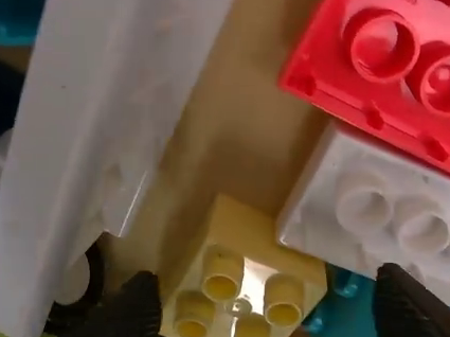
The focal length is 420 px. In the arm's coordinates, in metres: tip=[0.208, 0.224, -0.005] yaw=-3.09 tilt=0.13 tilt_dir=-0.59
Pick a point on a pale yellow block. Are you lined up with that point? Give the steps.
Pale yellow block: pixel (226, 238)
Spot straight below the gripper: (269, 278)
Gap right in the picture ≈ -0.011 m
Gap up in the picture ≈ 0.010 m
Picture right, in the arm's axes = (cos(yaw), sin(yaw)) = (cos(-3.09), sin(-3.09)) = (-0.999, -0.052)
Picture up, in the arm's axes = (-sin(yaw), cos(yaw)) = (0.052, -0.999)
Move = gap right × picture right + gap up × picture up = -0.011 × (-0.999, -0.052) + 0.010 × (0.052, -0.999) = (0.012, -0.009) m
Target = tip + move = (0.208, 0.224) + (0.012, -0.009) = (0.220, 0.215) m
Distance to move = √(0.012² + (-0.009)²) = 0.015 m
Lined up (within 0.02 m)? 0.015 < 0.02, so yes
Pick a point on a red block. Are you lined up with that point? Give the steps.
Red block: pixel (430, 78)
Spot straight below the gripper: (269, 278)
Gap right in the picture ≈ 0.032 m
Gap up in the picture ≈ 0.047 m
Picture right, in the arm's axes = (cos(yaw), sin(yaw)) = (cos(-3.09), sin(-3.09)) = (-0.999, -0.052)
Picture up, in the arm's axes = (-sin(yaw), cos(yaw)) = (0.052, -0.999)
Move = gap right × picture right + gap up × picture up = 0.032 × (-0.999, -0.052) + 0.047 × (0.052, -0.999) = (-0.030, -0.049) m
Target = tip + move = (0.208, 0.224) + (-0.030, -0.049) = (0.178, 0.175) m
Distance to move = √((-0.030)² + (-0.049)²) = 0.057 m
Lined up (within 0.02 m)? 0.057 ≥ 0.02, so no
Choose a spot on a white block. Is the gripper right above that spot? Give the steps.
White block: pixel (415, 219)
Spot straight below the gripper: (269, 278)
Gap right in the picture ≈ 0.033 m
Gap up in the picture ≈ 0.015 m
Picture right, in the arm's axes = (cos(yaw), sin(yaw)) = (cos(-3.09), sin(-3.09)) = (-0.999, -0.052)
Picture up, in the arm's axes = (-sin(yaw), cos(yaw)) = (0.052, -0.999)
Move = gap right × picture right + gap up × picture up = 0.033 × (-0.999, -0.052) + 0.015 × (0.052, -0.999) = (-0.032, -0.017) m
Target = tip + move = (0.208, 0.224) + (-0.032, -0.017) = (0.176, 0.207) m
Distance to move = √((-0.032)² + (-0.017)²) = 0.036 m
Lined up (within 0.02 m)? 0.036 ≥ 0.02, so no
